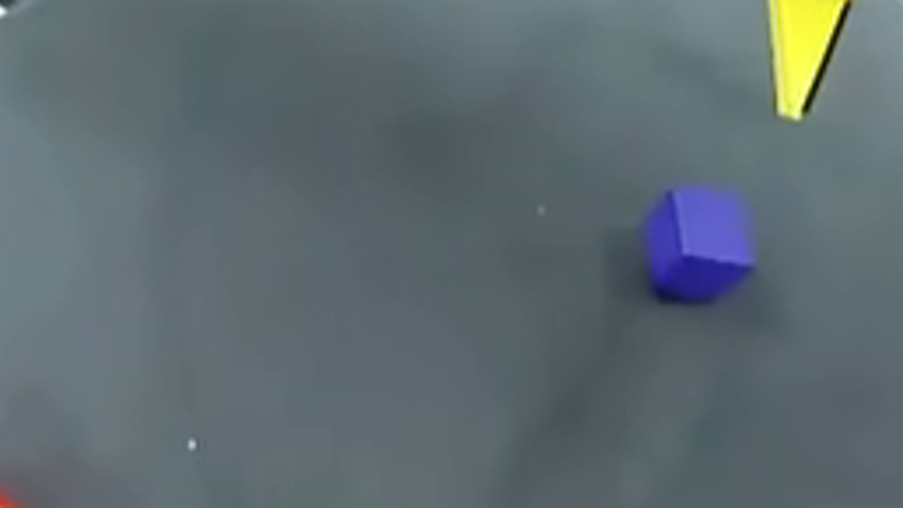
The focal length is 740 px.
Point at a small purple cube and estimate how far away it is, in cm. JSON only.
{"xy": [694, 229], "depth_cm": 25.8}
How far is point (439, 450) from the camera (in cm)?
22.8
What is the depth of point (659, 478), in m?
0.236
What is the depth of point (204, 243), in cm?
24.9
